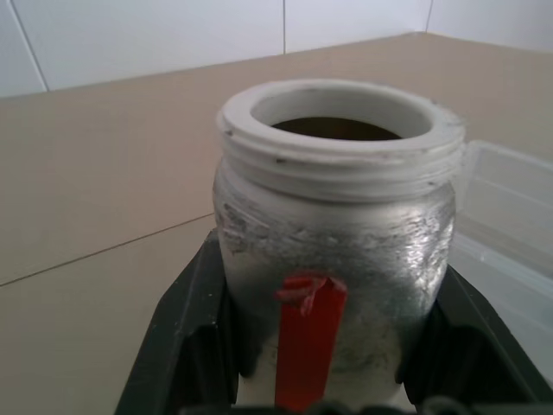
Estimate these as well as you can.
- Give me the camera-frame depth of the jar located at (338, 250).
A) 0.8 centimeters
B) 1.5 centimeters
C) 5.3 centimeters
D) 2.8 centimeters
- C
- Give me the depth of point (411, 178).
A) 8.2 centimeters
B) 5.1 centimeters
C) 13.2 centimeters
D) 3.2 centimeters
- B
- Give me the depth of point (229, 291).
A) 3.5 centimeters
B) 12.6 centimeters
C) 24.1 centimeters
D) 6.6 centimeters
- D
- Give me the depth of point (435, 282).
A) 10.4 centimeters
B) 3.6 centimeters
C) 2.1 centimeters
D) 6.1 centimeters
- D
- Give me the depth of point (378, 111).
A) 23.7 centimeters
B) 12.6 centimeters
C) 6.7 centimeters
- C
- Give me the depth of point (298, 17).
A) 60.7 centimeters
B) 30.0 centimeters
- A
